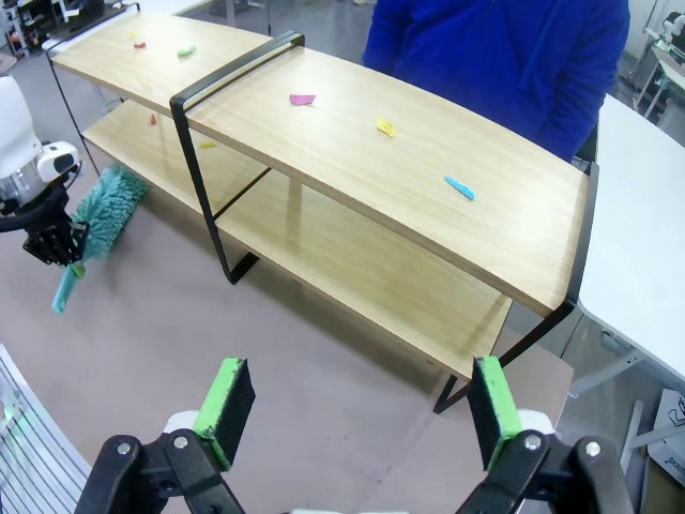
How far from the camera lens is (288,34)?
441 millimetres

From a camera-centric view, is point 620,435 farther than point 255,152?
Yes

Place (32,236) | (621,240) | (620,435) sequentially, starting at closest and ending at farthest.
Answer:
(32,236)
(621,240)
(620,435)

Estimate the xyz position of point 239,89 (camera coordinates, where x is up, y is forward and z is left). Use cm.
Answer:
(19.7, 39.3, 11.7)

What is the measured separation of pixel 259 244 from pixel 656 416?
1930mm

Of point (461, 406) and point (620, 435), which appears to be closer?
point (461, 406)

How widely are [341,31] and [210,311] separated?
287.5cm

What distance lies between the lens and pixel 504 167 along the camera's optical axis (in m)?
0.352

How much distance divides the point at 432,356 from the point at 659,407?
175.7 centimetres

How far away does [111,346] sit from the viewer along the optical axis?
1.846 feet

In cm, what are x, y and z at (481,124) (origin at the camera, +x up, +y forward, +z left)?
(15.3, 38.6, -15.1)

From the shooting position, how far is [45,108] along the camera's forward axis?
7.048 feet

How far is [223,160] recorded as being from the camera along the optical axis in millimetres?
587

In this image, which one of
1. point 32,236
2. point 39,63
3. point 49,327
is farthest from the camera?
point 39,63

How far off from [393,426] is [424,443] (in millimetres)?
54

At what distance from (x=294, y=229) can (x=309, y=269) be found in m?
0.066

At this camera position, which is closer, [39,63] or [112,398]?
[112,398]

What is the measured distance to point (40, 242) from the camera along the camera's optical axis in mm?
449

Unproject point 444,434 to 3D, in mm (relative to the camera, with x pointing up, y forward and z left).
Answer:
(-256, 532, -153)

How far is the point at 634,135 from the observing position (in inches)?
42.92

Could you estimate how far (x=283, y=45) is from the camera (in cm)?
43.0

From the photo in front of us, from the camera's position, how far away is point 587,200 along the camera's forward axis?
32.2cm

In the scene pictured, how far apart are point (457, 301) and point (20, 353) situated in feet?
2.486
